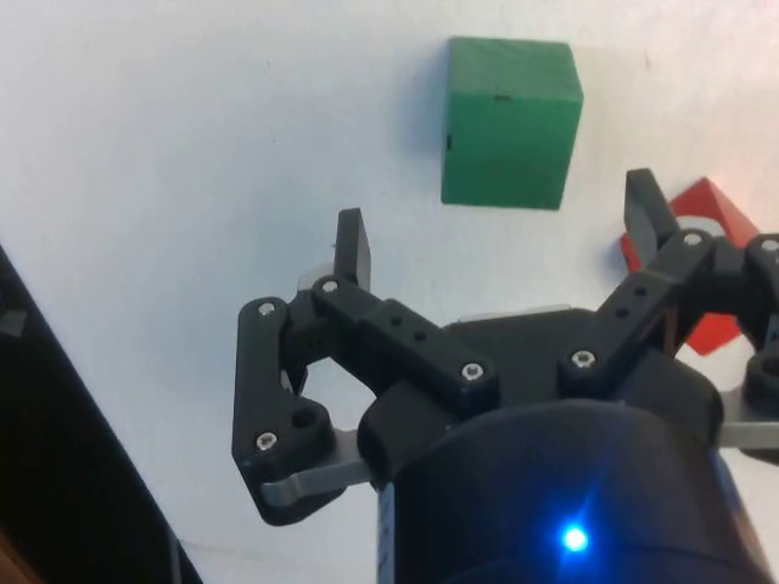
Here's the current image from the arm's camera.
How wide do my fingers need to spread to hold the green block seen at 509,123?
0.048 m
